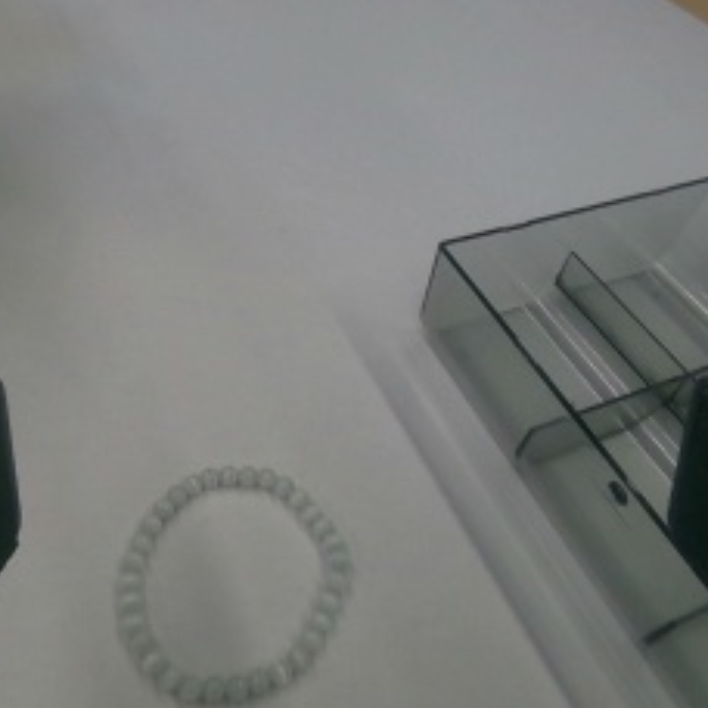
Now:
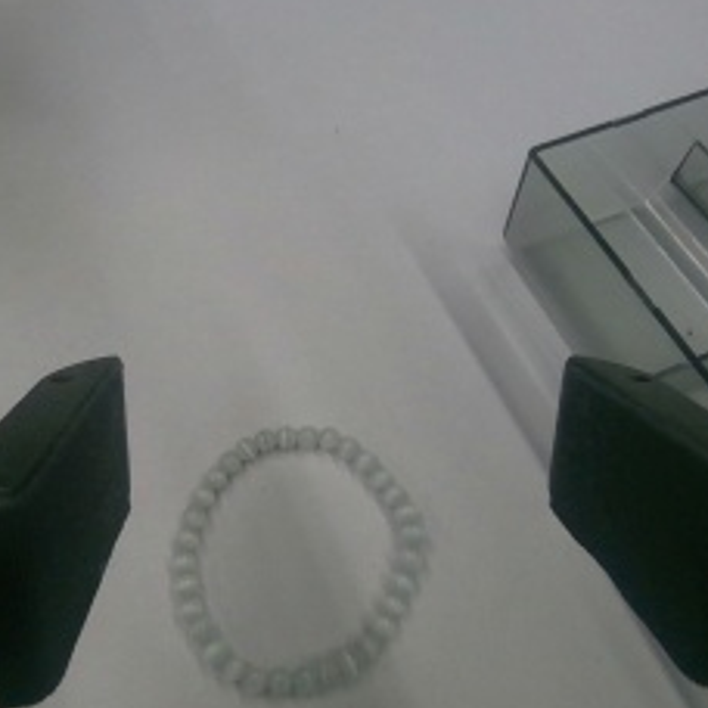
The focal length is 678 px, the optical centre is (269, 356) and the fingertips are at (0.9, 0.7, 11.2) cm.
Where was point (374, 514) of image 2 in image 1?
[304, 542]
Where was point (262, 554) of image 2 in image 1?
[202, 575]
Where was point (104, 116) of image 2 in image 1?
[77, 204]
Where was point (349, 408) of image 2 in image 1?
[285, 452]
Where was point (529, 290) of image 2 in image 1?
[442, 365]
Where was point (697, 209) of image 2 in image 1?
[578, 309]
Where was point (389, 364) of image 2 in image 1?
[321, 419]
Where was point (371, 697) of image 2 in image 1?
[298, 706]
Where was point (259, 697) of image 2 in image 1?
[193, 705]
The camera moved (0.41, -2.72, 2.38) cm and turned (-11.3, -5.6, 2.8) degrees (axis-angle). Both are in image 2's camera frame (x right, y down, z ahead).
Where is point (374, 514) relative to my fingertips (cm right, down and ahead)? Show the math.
Same point in image 1: (304, 542)
Lens distortion: small
Without the rotation = (304, 542) rotated by (11.3, 5.6, -2.8) degrees = (375, 402)
Shift in y = 402 - 514 = -112 px
Pixels from centre = 402 - 356 = 46 px
Depth = (focal length * move down - pixels from centre * move ahead) / shift = (678 * (-2.72) - 46 * 2.38) / (-112) = (-1844.16 - 109.48) / (-112) = -1953.64 / (-112) = 17.4 cm
Right of the camera = (x - centre x) * depth / focal length = (374 - 269) * 17.4 / 678 = 2.7 cm
Down from the camera = (y - centre y) * depth / focal length = (514 - 356) * 17.4 / 678 = 4.1 cm
Offset = (right, down, depth) - fingertips = (2.7, 4.1, 17.4) - (0.9, 0.7, 11.2) = (1.8, 3.4, 6.2) cm
Is that point where the fingertips would close? no
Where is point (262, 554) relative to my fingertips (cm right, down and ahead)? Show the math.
Same point in image 1: (202, 575)
Lens distortion: small
Without the rotation = (202, 575) rotated by (11.3, 5.6, -2.8) degrees = (277, 435)
Shift in y = 435 - 554 = -119 px
Pixels from centre = 435 - 356 = 79 px
Depth = (focal length * move down - pixels from centre * move ahead) / shift = (678 * (-2.72) - 79 * 2.38) / (-119) = (-1844.16 - 188.02) / (-119) = -2032.18 / (-119) = 17.1 cm
Right of the camera = (x - centre x) * depth / focal length = (262 - 269) * 17.1 / 678 = -0.2 cm
Down from the camera = (y - centre y) * depth / focal length = (554 - 356) * 17.1 / 678 = 5.0 cm
Offset = (right, down, depth) - fingertips = (-0.2, 5.0, 17.1) - (0.9, 0.7, 11.2) = (-1.1, 4.3, 5.9) cm
Is that point where the fingertips would close? no
